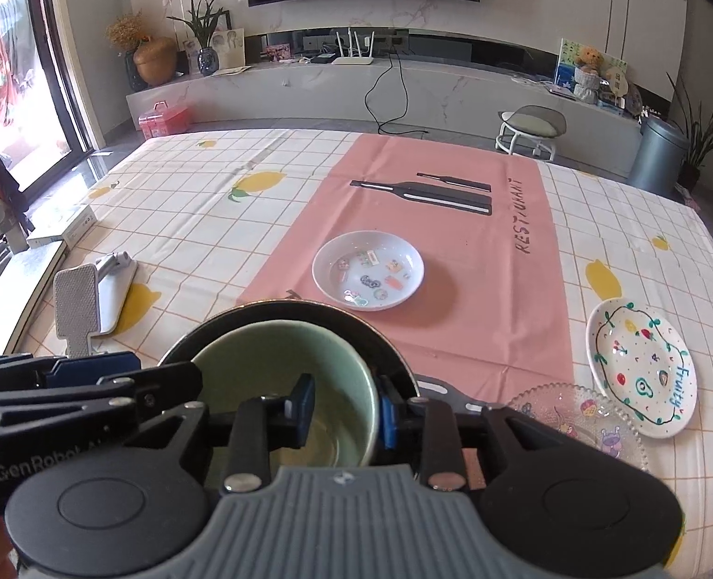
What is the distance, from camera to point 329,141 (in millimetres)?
524

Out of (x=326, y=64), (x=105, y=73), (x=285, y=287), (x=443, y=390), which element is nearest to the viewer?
(x=443, y=390)

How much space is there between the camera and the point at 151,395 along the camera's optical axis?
4.38 inches

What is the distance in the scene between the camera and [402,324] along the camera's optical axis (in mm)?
277

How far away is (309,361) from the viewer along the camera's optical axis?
140 millimetres

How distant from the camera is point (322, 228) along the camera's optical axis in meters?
0.364

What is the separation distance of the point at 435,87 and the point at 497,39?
47.2 centimetres

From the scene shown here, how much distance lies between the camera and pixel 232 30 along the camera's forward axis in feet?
5.039

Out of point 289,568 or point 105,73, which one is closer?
point 289,568

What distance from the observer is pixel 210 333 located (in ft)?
0.494

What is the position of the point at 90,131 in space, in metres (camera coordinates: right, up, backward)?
(-1.902, 1.162, -1.761)

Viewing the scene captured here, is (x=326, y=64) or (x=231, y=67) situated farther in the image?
(x=231, y=67)

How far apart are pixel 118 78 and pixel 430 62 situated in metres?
2.139

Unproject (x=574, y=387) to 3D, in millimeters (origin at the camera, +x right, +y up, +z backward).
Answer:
(161, -70, -212)

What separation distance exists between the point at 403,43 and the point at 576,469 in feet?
6.355

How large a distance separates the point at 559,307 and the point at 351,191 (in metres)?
0.269

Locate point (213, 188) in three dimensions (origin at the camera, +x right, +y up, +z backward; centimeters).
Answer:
(-19.8, 14.1, -44.0)

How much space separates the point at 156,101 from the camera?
5.747 ft

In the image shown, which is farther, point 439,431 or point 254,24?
point 254,24

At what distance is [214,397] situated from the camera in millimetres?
143

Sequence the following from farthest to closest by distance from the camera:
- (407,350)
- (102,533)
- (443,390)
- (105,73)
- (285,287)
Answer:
1. (105,73)
2. (285,287)
3. (407,350)
4. (443,390)
5. (102,533)

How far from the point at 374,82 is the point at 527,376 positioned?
161.2cm

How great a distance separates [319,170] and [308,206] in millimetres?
86
